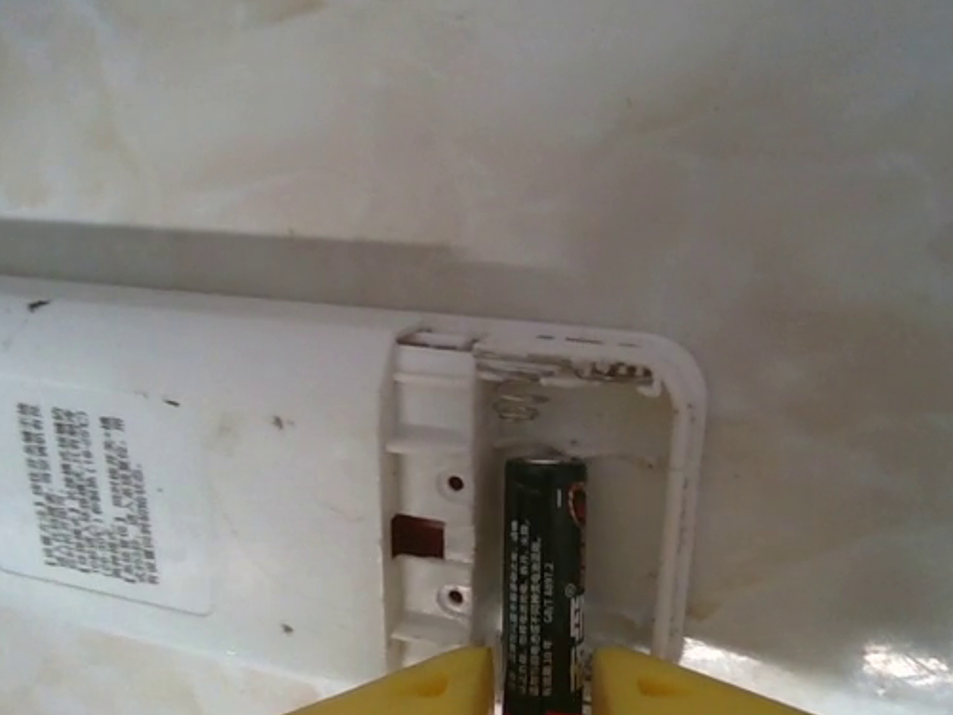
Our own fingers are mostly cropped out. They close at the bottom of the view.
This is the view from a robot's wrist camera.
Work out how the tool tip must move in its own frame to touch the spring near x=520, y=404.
0.3 cm left, 3.0 cm up, 1.8 cm forward.
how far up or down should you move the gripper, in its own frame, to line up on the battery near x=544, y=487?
2.4 cm up.
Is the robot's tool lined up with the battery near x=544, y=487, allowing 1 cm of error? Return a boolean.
False
